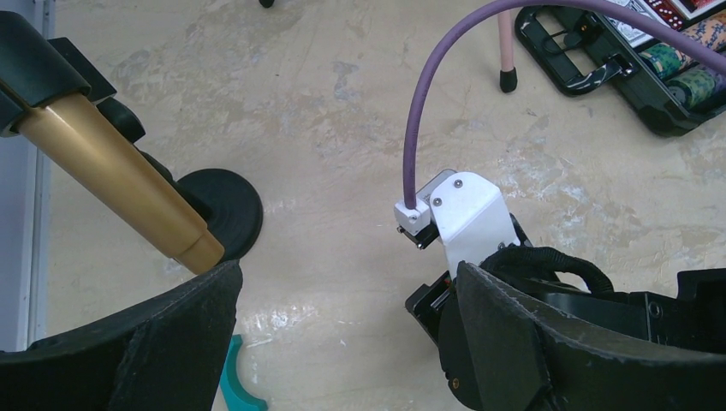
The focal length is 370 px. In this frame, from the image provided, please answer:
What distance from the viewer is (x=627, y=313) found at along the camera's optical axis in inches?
5.40

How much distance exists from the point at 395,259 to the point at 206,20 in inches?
15.40

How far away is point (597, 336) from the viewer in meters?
0.08

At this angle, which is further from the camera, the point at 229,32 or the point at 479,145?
the point at 229,32

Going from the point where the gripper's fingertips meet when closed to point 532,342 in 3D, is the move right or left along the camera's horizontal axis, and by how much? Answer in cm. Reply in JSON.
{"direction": "right", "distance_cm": 4.5}

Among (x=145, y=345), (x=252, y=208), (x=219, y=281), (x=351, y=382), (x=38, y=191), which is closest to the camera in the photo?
(x=145, y=345)

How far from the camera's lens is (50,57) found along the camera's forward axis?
0.576 feet

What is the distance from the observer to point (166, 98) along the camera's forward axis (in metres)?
0.44

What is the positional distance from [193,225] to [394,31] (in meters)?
0.37

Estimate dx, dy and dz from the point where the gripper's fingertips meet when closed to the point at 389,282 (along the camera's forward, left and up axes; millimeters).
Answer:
(228, -30, -51)

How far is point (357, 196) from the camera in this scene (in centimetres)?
40.4

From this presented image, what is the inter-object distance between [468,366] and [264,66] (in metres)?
0.42

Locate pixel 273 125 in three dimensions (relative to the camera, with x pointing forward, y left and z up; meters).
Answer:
(0.429, 0.111, 0.097)

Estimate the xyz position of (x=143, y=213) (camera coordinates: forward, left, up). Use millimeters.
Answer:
(204, 126, -3)

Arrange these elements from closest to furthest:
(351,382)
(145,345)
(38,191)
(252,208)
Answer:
(145,345), (351,382), (252,208), (38,191)

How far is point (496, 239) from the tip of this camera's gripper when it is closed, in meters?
0.13

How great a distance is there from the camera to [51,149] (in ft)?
0.59

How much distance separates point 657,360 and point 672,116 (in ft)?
1.52

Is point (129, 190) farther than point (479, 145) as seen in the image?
No

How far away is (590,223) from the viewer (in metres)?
0.40

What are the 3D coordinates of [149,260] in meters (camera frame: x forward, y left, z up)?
(0.382, 0.230, -0.054)

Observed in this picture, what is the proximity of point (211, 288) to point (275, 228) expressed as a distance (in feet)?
0.92

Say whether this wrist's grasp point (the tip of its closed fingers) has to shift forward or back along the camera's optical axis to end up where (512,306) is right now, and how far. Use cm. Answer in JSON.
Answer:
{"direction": "back", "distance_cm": 5.2}

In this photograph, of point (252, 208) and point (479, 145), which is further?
point (479, 145)

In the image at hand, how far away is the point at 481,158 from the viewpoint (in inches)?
16.42

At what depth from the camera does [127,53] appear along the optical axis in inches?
18.04

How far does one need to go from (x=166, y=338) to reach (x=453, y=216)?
170 millimetres
